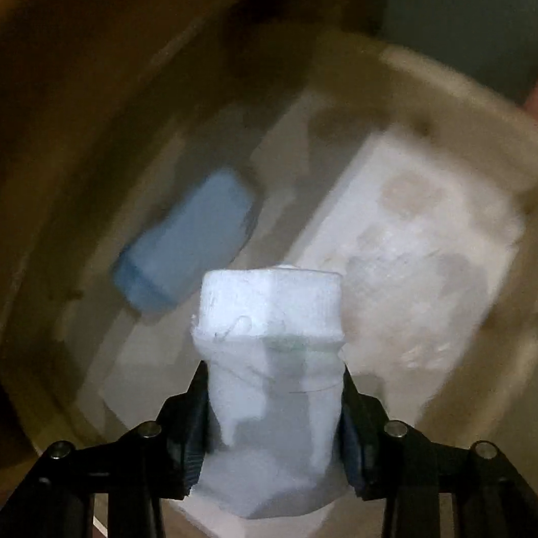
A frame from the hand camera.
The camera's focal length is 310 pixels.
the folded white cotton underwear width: 4 cm.
